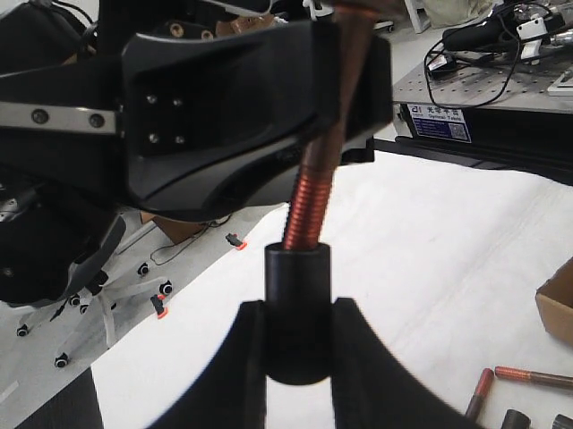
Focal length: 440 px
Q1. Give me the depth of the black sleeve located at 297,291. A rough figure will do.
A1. around 107 mm

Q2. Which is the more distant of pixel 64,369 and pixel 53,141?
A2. pixel 64,369

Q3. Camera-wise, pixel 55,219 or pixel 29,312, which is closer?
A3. pixel 55,219

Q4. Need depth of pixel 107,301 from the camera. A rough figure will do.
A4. around 2277 mm

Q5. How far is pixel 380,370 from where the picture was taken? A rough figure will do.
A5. around 81 mm

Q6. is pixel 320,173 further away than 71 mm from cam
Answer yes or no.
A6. yes

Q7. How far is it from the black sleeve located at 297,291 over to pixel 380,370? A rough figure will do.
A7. around 31 mm

